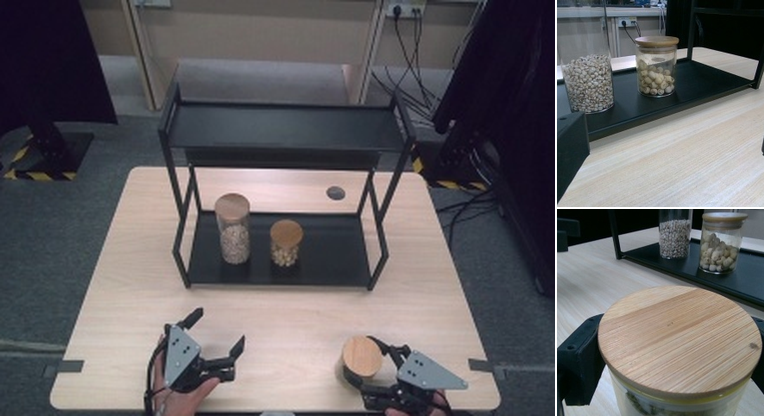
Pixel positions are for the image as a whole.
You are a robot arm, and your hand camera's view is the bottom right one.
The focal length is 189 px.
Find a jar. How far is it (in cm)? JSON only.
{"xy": [679, 338], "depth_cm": 7.3}
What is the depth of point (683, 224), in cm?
38.6
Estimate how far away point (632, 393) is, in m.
0.06
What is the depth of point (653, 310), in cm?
8.8
